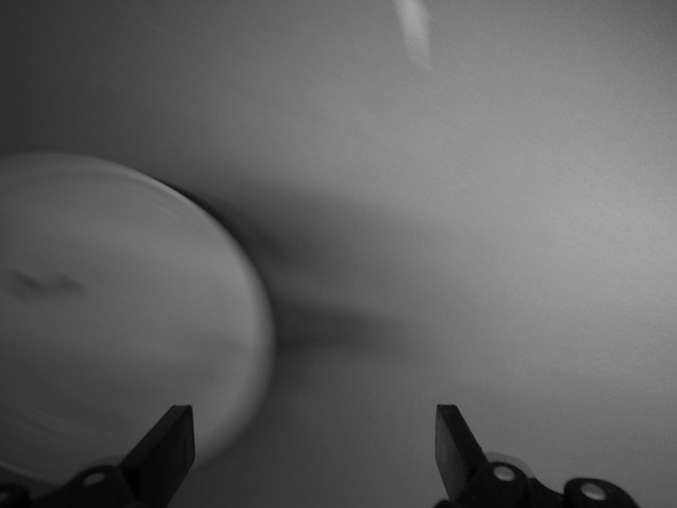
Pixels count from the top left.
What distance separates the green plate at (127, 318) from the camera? Looks like 0.25 m.
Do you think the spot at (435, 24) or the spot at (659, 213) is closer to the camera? That's the spot at (435, 24).
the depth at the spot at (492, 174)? Looks like 0.26 m.
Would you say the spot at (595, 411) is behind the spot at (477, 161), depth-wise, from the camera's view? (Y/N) Y
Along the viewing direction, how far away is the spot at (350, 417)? Around 0.29 m.
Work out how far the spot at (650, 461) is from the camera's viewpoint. Looks like 0.33 m.
